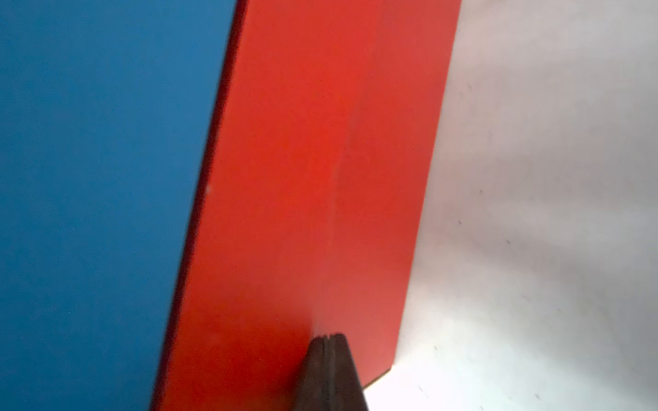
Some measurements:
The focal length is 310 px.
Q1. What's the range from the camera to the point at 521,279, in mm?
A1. 125

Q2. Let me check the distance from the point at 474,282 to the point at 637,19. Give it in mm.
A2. 112

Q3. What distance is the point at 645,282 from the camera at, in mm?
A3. 105

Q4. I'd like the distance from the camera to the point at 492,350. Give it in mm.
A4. 129

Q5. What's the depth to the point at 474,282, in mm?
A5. 135

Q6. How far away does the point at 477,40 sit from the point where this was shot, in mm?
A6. 143

